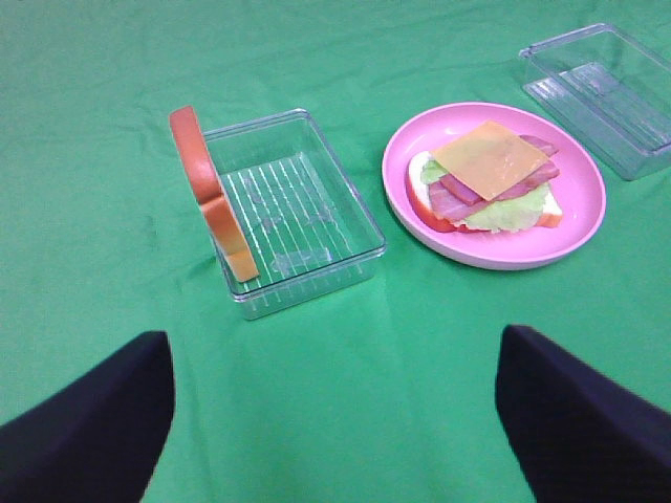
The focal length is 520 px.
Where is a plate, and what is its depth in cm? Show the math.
Location: (579, 189)
Opposite edges: (385, 150), (600, 222)
Apparent size = sqrt((600 - 385)**2 + (222 - 150)**2) = 227 px
Actual size ~ 20.8 cm
Depth = focal length * actual size / apparent size = 520 * 20.8 / 227 = 47.6 cm
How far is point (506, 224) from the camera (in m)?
0.47
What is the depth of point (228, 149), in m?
0.52
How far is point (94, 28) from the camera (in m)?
0.69
